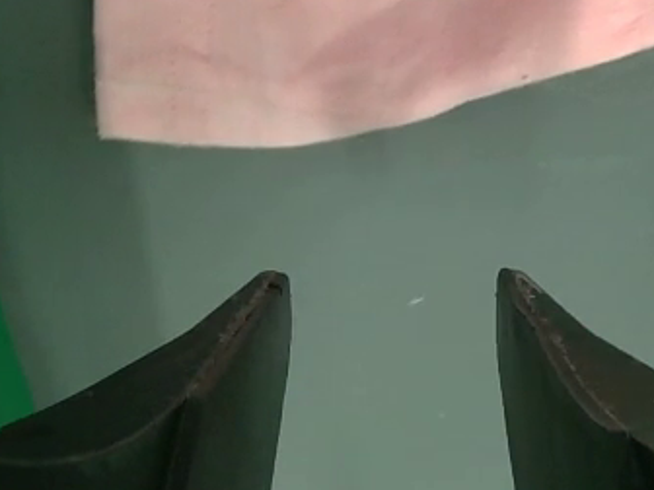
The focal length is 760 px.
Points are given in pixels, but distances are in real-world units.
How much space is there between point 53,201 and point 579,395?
0.464 feet

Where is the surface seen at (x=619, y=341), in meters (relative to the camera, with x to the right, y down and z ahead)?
(0.090, 0.030, 0.230)

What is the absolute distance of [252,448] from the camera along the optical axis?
11.5 cm

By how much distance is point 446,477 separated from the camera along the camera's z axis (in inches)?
10.70

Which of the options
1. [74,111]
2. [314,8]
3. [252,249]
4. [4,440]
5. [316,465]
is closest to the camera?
[4,440]

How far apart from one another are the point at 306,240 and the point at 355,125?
42 millimetres

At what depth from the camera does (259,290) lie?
0.426 ft

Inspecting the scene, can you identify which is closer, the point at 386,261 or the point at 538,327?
the point at 538,327

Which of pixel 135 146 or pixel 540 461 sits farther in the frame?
pixel 135 146

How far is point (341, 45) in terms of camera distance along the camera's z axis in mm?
156

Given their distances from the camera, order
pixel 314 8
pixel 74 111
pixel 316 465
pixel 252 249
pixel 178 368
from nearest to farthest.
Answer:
pixel 178 368 < pixel 314 8 < pixel 74 111 < pixel 252 249 < pixel 316 465

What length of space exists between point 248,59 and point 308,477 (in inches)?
6.32

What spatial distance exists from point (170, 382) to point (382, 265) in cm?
12.0

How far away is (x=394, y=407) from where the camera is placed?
24.5cm

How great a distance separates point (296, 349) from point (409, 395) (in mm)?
42

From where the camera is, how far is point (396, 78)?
159 mm

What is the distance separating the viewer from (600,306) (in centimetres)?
22.1

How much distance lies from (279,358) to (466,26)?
75 mm

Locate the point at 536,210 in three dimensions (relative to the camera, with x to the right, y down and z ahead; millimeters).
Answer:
(55, -9, 197)

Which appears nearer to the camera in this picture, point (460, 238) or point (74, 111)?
point (74, 111)

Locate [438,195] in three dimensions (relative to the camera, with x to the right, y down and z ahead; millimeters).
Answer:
(29, -13, 192)

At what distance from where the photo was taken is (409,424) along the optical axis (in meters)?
0.25

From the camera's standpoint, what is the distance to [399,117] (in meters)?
0.17
